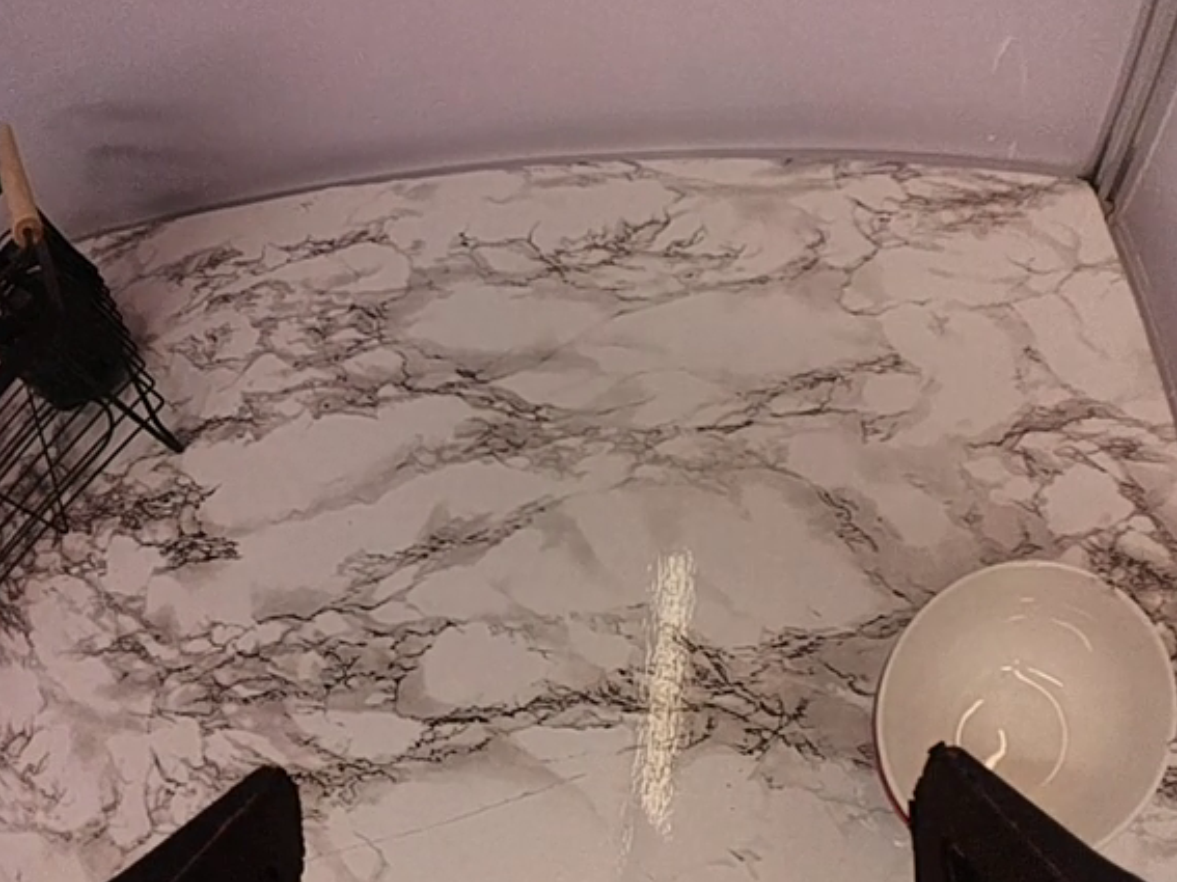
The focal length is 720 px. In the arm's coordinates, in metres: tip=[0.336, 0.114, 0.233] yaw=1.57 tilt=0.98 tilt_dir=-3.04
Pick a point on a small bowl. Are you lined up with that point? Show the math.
Small bowl: at (1030, 665)
Going straight down, the gripper lands at: (678, 818)
Error right in the picture ~ 0.153 m
Error up in the picture ~ 0.043 m
Picture right, in the arm's axes = (cos(yaw), sin(yaw)) = (cos(1.57), sin(1.57)) = (0.001, 1.000)
Picture up, in the arm's axes = (-sin(yaw), cos(yaw)) = (-1.000, 0.001)
Move = error right * picture right + error up * picture up = 0.153 * (0.001, 1.000) + 0.043 * (-1.000, 0.001) = (-0.043, 0.153) m
Target = tip + move = (0.336, 0.114) + (-0.043, 0.153) = (0.293, 0.267) m
Distance to move = sqrt((-0.043)**2 + 0.153**2) = 0.159 m
Lined up (within 0.02 m)? 0.159 >= 0.02, so no
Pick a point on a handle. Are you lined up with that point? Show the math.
Handle: at (23, 216)
Going straight down, the gripper lands at: (678, 818)
Error right in the picture ~ -0.312 m
Error up in the picture ~ 0.253 m
Picture right, in the arm's axes = (cos(yaw), sin(yaw)) = (cos(1.57), sin(1.57)) = (0.001, 1.000)
Picture up, in the arm's axes = (-sin(yaw), cos(yaw)) = (-1.000, 0.001)
Move = error right * picture right + error up * picture up = -0.312 * (0.001, 1.000) + 0.253 * (-1.000, 0.001) = (-0.253, -0.312) m
Target = tip + move = (0.336, 0.114) + (-0.253, -0.312) = (0.083, -0.198) m
Distance to move = sqrt((-0.253)**2 + (-0.312)**2) = 0.402 m
Lined up (within 0.02 m)? 0.402 >= 0.02, so no
